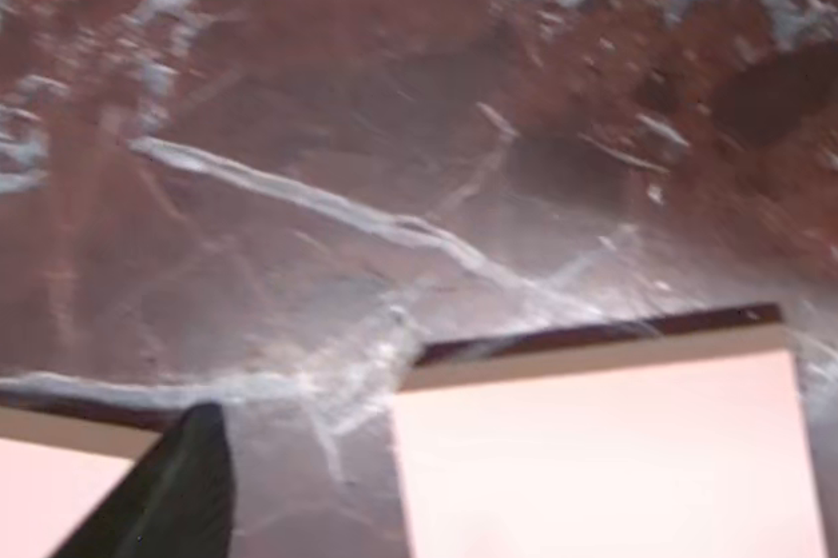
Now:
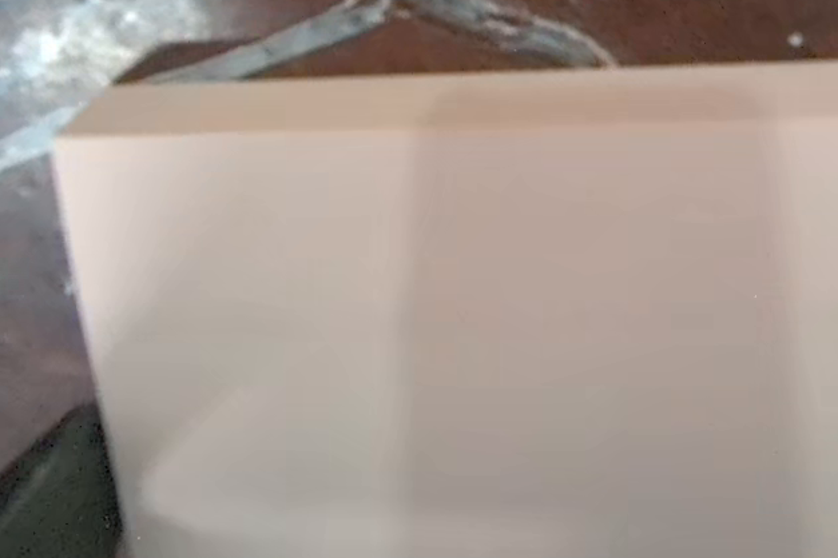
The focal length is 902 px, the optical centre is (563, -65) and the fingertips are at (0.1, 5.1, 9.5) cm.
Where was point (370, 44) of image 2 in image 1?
[540, 335]
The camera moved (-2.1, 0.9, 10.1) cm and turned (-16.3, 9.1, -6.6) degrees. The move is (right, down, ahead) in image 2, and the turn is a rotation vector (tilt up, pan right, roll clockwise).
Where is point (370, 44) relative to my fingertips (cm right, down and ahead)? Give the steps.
In image 1: (540, 335)
Lens distortion: small
Without the rotation = (540, 335) rotated by (16.3, -9.1, 6.6) degrees = (372, 48)
Disparity in y = 48 − 44 = 4 px, too small to triangulate
Depth by eye ≈ 9.0 cm
Right of the camera = (x − centre x) × depth ÷ focal length = (370 − 563) × 9.0 ÷ 902 = -1.9 cm
Down from the camera = (y − centre y) × depth ÷ focal length = (44 − (-65)) × 9.0 ÷ 902 = 1.1 cm
From the fingertips = (right, down, depth) − fingertips = (-1.9, 1.1, 9.0) − (0.1, 5.1, 9.5) = (-2.0, -4.0, -0.5) cm
Would closing now pinch that exact spot? no
